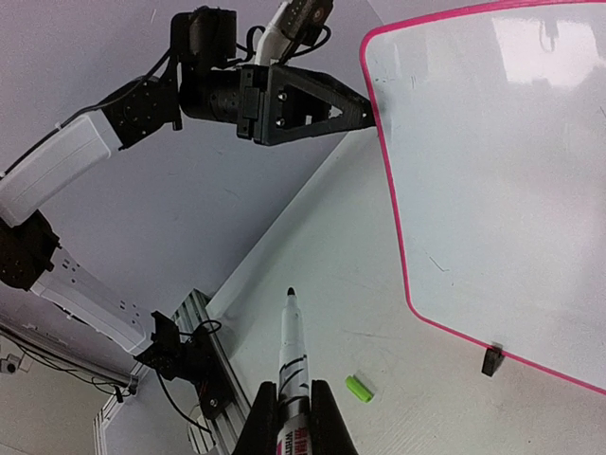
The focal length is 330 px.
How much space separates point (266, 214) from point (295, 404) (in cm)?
63.3

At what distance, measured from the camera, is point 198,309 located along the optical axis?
2.195 feet

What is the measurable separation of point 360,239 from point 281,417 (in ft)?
1.453

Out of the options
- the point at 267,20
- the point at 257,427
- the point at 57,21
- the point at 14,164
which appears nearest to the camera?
the point at 257,427

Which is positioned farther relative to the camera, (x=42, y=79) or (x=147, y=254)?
(x=147, y=254)

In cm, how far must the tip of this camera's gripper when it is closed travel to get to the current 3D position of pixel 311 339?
38.6

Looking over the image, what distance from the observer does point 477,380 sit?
28.2 centimetres

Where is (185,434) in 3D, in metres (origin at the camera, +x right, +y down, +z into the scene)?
(-0.206, 0.383, 0.501)

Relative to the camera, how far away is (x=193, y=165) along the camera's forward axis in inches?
23.61

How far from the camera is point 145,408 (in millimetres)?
626

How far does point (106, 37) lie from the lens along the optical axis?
0.431m

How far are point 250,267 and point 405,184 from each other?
0.452 metres

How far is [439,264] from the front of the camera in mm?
284

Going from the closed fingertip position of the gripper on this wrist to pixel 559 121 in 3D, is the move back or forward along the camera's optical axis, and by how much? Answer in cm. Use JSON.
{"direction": "forward", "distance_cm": 4.8}

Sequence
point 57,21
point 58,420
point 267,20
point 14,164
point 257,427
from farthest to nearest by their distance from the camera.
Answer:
point 58,420, point 267,20, point 57,21, point 14,164, point 257,427

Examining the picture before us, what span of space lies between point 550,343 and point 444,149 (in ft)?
0.635

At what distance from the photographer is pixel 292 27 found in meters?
0.244

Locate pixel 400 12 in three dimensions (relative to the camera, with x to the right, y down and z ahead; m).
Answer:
(0.229, -0.474, 0.586)

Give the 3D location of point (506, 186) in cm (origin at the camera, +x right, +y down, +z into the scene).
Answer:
(14.7, -2.9, 19.4)

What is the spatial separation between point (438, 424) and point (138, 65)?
2.243 feet

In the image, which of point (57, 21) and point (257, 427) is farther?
point (57, 21)

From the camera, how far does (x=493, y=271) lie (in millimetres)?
237

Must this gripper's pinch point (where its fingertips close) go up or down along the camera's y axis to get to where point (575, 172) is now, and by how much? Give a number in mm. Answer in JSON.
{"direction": "up", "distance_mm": 85}

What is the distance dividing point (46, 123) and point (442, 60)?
59.7 cm

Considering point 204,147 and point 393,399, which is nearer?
point 393,399

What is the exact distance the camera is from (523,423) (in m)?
0.224

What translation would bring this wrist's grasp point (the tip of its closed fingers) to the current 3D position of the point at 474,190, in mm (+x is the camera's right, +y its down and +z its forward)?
(132, -80, 124)
